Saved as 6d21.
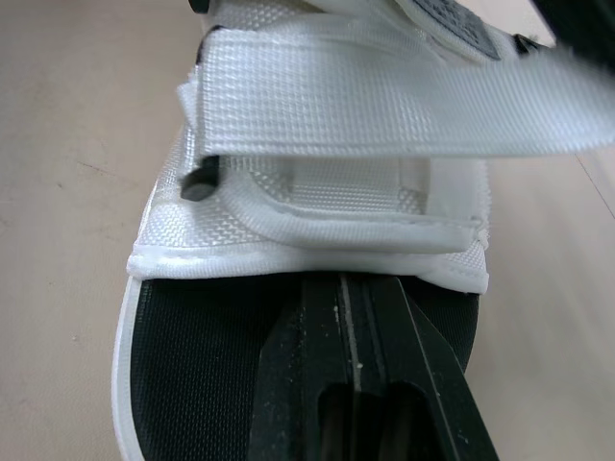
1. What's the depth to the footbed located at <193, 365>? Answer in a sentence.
That's 3.2 inches.
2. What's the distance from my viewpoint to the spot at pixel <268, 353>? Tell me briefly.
About 2.6 inches.
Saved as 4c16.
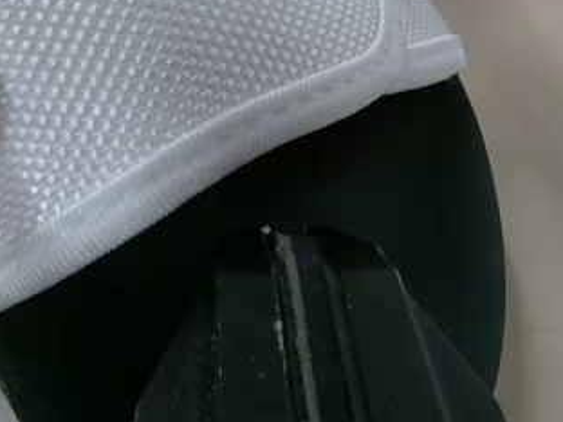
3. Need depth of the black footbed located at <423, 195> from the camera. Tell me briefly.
About 4.6 inches from the camera.
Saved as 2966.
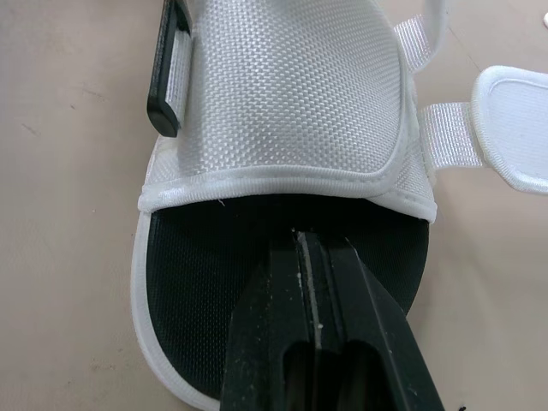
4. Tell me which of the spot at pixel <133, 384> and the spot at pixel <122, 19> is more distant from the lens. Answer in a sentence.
The spot at pixel <122, 19> is further.
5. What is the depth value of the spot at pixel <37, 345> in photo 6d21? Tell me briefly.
Depth: 3.7 inches.
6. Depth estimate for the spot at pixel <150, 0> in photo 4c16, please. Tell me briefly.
Depth: 3.0 inches.
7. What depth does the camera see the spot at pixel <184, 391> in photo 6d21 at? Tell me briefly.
Around 3.1 inches.
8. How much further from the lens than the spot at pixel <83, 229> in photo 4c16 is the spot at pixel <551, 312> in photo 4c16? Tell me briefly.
Looks like 2.8 inches.
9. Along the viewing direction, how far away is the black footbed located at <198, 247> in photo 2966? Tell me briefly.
Close to 3.4 inches.
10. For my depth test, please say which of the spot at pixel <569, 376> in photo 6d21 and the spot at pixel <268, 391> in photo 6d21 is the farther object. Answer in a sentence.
It would be the spot at pixel <569, 376> in photo 6d21.
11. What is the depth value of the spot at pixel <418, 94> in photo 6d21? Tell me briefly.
Close to 2.6 inches.
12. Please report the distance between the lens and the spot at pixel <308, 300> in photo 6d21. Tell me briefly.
Estimated at 2.7 inches.
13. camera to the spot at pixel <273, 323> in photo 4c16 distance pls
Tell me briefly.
Close to 2.7 inches.
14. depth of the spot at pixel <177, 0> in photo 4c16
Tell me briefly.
3.1 inches or so.
